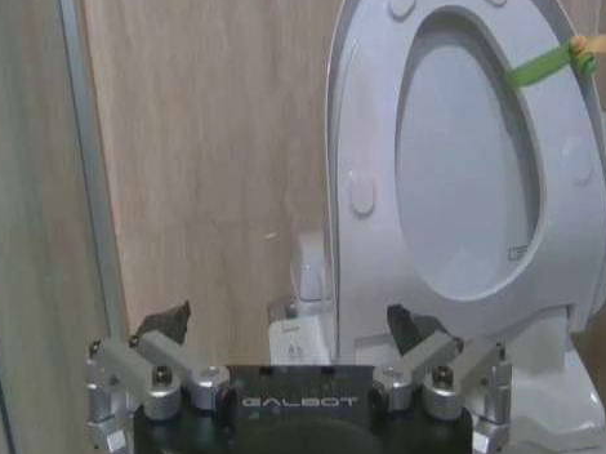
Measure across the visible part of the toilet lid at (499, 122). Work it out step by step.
Physical size ~ 37.4 cm
Opposite edges: (326, 137), (600, 114)
Size in pixels = sqrt((600 - 326)**2 + (137 - 114)**2) = 275 px
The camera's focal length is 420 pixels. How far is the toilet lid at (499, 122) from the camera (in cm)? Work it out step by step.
Distance from the camera = focal length * physical size / size in pixels = 420 * 37.4 / 275 = 57.1 cm
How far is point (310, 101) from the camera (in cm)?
88.5
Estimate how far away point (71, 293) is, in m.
0.789
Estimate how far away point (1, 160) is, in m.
0.595
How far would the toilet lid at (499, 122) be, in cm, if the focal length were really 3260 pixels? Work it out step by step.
Distance from the camera = focal length * physical size / size in pixels = 3260 * 37.4 / 275 = 443.4 cm
